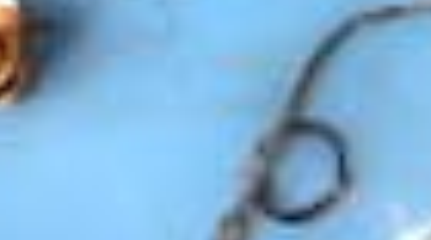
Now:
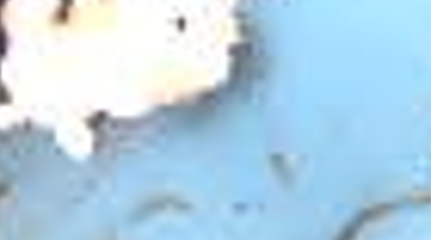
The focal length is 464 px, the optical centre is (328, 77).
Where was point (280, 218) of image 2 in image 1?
out of view
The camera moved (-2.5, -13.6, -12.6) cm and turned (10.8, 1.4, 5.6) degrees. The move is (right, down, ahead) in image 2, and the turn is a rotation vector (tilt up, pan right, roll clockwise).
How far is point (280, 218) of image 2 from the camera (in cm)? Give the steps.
Match in image 1: out of view, so can't triangulate
Depth by eye ≈ 47.5 cm
